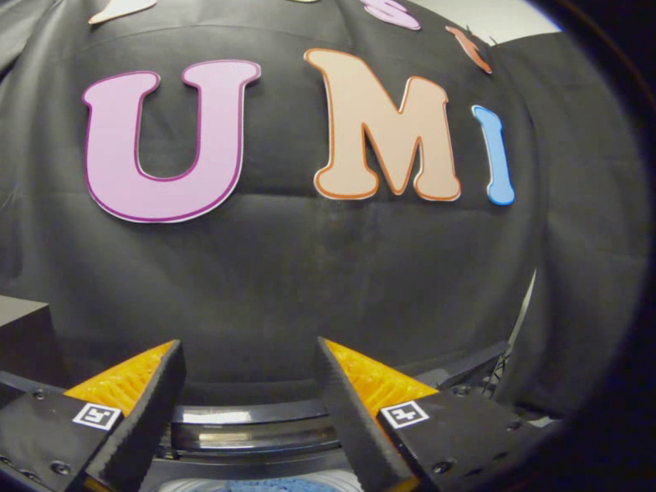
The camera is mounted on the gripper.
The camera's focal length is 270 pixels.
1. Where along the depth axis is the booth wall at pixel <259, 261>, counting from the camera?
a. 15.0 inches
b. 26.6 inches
a. 15.0 inches
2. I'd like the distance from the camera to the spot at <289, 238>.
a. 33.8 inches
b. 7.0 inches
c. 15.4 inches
c. 15.4 inches
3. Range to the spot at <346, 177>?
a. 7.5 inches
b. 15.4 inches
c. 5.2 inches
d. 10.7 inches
b. 15.4 inches
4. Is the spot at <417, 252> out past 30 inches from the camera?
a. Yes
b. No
b. No
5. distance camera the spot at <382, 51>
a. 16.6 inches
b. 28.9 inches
a. 16.6 inches
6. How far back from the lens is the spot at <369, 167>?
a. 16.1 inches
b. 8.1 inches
a. 16.1 inches
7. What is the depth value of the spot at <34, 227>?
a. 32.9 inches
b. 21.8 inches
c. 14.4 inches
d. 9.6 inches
d. 9.6 inches
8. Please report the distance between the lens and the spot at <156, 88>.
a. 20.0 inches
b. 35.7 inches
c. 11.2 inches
c. 11.2 inches
